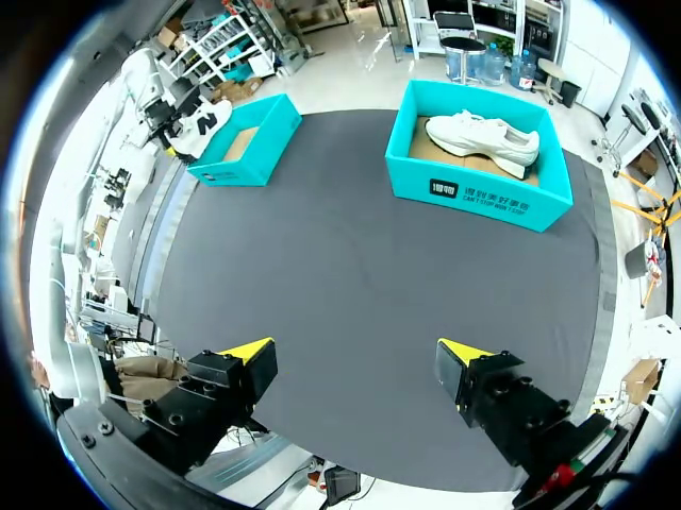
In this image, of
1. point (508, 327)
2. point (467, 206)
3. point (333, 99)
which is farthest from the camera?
point (333, 99)

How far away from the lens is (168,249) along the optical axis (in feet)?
2.428

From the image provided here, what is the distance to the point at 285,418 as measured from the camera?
433mm

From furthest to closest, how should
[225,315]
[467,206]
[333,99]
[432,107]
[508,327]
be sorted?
[333,99] > [225,315] > [432,107] > [467,206] > [508,327]

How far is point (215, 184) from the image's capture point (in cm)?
70.3

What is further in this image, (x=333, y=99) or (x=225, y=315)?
(x=333, y=99)

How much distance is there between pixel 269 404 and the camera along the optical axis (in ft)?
1.483

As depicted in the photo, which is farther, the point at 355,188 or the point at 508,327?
the point at 355,188

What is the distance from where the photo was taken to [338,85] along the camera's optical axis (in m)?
1.890

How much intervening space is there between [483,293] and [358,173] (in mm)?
409

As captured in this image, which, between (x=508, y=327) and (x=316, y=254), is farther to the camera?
(x=316, y=254)

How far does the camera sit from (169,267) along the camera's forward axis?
2.313ft

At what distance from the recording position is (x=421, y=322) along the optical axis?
0.416 metres

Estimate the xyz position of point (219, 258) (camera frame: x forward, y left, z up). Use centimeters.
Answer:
(60.7, 43.1, 0.9)

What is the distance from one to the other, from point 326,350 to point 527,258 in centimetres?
48.1

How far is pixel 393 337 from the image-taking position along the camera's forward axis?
0.423m

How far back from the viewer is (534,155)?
13.55 inches

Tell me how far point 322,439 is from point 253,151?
770 millimetres

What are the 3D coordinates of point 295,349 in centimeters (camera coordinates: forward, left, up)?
(47.0, 14.2, -20.0)

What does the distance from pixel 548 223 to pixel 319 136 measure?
66.8 centimetres

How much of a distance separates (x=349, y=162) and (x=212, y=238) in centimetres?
51.6

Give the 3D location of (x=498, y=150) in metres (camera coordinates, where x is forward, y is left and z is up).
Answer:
(0.388, -0.320, 0.253)

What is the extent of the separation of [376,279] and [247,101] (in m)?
3.567
